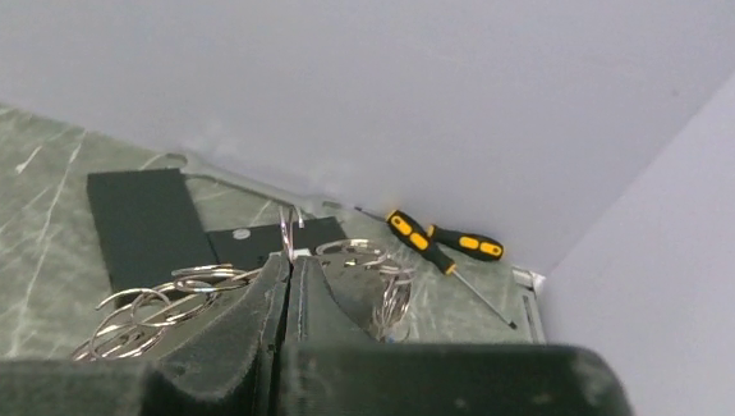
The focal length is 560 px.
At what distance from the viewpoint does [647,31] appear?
0.561m

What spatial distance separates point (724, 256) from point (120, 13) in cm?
63.0

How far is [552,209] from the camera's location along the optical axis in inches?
27.99

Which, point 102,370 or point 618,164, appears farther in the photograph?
point 618,164

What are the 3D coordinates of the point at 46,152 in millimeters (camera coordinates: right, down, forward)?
(-359, -61, 586)

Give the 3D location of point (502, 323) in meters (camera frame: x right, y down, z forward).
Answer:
(0.158, 0.136, 0.675)

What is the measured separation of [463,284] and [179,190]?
35.6 centimetres

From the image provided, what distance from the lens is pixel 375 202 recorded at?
28.07 inches

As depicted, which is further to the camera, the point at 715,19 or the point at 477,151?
the point at 477,151

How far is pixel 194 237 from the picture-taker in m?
0.551

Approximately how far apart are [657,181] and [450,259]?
24.4 centimetres

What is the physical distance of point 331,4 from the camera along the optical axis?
54.9cm

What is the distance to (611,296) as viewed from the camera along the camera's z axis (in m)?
0.649

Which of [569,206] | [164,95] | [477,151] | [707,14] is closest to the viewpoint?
[707,14]

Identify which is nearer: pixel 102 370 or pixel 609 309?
pixel 102 370

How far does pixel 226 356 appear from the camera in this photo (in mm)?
79

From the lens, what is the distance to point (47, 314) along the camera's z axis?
46.1 cm

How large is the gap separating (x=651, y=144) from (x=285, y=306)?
2.094 feet

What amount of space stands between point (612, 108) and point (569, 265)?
0.219 m

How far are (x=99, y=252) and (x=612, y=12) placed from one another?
0.551 metres

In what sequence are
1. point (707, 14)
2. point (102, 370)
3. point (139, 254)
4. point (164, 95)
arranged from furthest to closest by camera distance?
1. point (164, 95)
2. point (707, 14)
3. point (139, 254)
4. point (102, 370)

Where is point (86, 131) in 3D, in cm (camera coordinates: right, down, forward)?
(-33.8, -9.2, 63.4)

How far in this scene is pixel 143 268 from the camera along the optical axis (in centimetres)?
50.3
